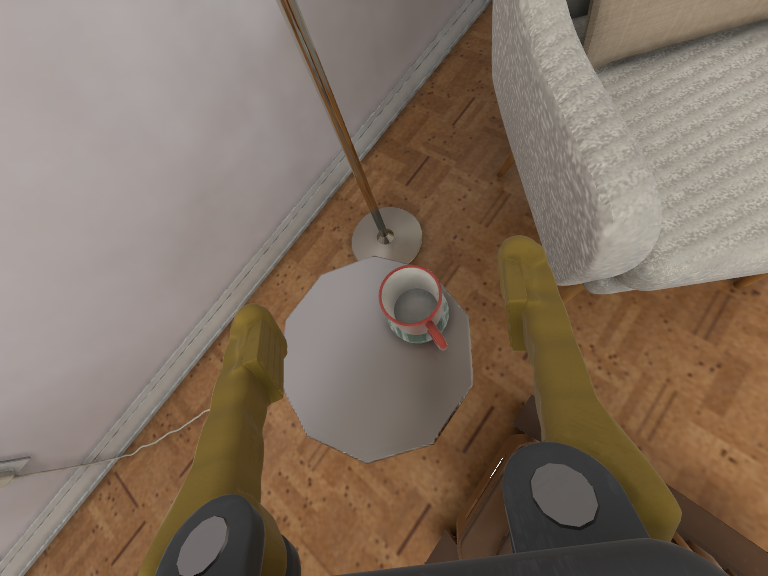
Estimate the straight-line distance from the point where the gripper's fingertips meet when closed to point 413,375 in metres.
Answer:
0.332

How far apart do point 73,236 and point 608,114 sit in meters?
0.922

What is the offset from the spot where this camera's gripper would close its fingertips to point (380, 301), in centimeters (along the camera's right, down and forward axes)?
(-0.4, 1.3, 24.1)

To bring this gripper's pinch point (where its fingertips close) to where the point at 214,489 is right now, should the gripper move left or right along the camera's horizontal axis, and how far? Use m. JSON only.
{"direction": "left", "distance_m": 0.038}

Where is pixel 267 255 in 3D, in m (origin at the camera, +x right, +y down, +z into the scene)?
(-0.410, -0.114, 1.050)

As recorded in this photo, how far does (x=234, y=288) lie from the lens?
1.015 metres

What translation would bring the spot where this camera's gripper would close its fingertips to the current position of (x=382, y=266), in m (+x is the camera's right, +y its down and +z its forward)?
(-0.002, -0.040, 0.366)

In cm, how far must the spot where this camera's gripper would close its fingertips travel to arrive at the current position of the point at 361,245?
91.3

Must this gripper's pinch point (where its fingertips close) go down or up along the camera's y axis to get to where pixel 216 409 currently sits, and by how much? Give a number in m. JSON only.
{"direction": "down", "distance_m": 0.033}

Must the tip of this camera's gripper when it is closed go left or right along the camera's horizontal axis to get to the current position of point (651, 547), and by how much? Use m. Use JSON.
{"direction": "right", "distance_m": 0.030}

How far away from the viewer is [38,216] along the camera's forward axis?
544 mm

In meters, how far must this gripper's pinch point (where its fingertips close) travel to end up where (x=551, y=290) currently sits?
0.067

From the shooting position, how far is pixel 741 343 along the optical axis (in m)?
0.758

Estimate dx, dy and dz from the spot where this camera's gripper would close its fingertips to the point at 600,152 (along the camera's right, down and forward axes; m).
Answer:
(0.239, -0.153, 0.193)

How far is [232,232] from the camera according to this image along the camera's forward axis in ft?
2.941

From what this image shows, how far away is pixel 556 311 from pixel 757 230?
541 mm

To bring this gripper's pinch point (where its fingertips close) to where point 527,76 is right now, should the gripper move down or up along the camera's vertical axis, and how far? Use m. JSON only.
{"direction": "up", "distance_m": 0.324}

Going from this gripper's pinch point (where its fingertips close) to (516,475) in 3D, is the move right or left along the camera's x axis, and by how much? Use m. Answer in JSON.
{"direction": "right", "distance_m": 0.023}

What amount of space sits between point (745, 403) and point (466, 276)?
0.724m

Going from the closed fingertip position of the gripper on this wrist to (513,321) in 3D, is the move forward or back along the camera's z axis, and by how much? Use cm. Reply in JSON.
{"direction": "back", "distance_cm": 4.0}
